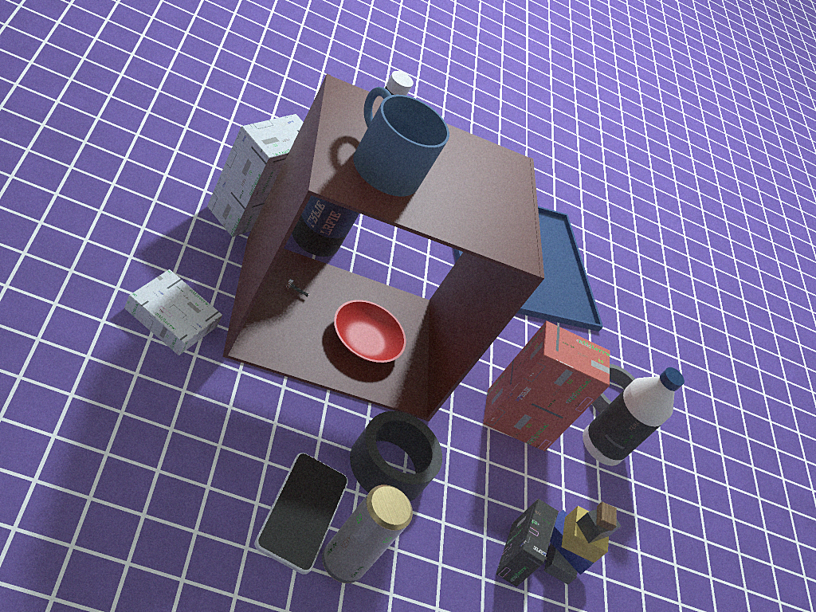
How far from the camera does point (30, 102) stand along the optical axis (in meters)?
1.38

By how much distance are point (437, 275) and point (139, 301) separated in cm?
48.9

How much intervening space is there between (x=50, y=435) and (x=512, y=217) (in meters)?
0.57

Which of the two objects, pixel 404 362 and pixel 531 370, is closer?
pixel 531 370

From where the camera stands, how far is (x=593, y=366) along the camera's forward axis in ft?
4.23

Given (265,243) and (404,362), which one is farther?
(404,362)

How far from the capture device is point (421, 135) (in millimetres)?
1134

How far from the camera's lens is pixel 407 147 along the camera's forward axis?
1.06m

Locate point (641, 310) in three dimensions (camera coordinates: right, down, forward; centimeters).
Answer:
(39.8, 0.7, 170.5)

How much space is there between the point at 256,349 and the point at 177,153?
35.7cm

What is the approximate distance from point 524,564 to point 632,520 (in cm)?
25.5

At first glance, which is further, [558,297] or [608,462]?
[558,297]

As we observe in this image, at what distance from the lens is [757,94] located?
2532 millimetres

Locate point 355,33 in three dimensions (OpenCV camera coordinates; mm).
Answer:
(-99, -512, 1873)

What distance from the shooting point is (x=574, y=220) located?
1.79m

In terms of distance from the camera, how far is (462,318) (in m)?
1.32

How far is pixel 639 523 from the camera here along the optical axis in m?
1.38
